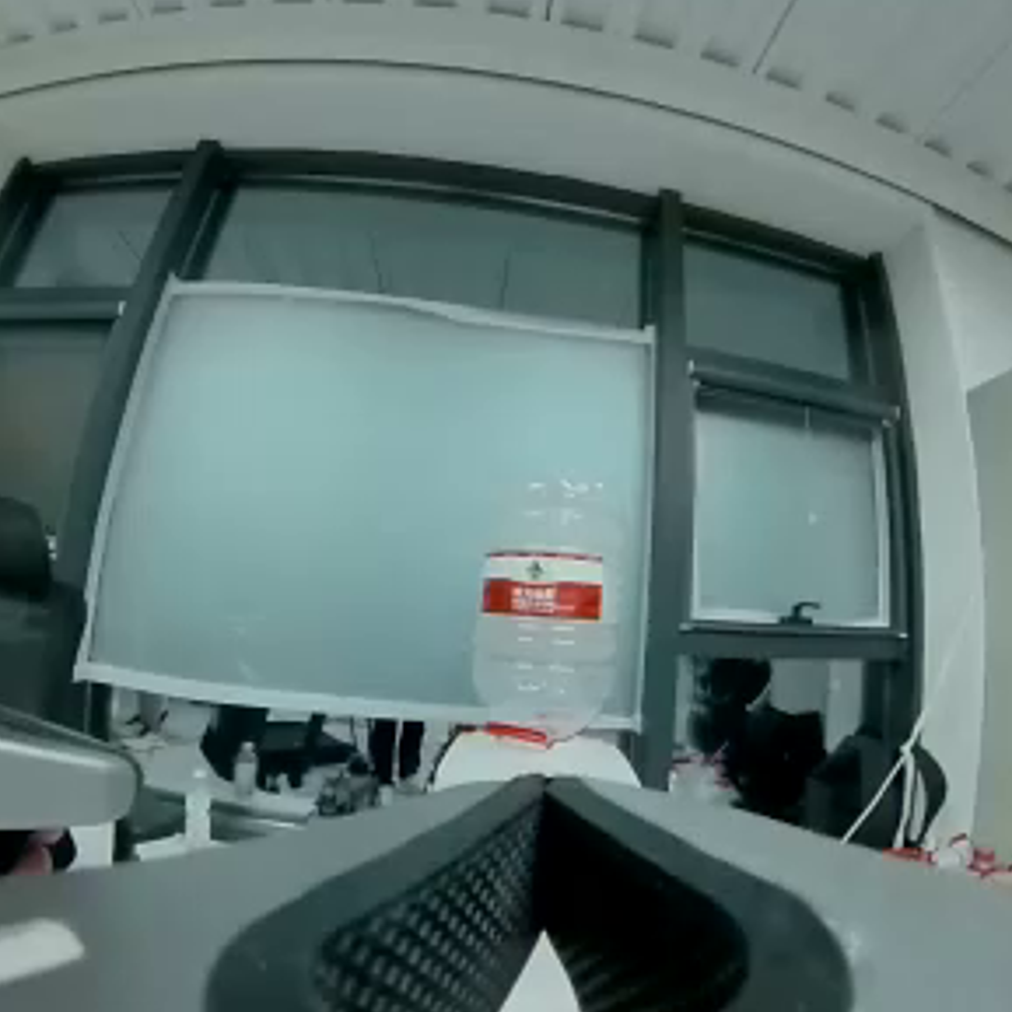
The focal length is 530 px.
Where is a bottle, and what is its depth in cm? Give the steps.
Position in the image: (541, 660)
Edge pixels: (543, 744), (551, 481)
Span in the image = sqrt((551 - 543)^2 + (744 - 481)^2) = 263 px
Actual span ≈ 40.4 cm
Distance = focal length * actual span / span in the image = 530 * 40.4 / 263 = 81.4 cm
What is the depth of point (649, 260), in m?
1.683
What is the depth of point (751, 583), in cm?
151.4
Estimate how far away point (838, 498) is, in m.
1.618
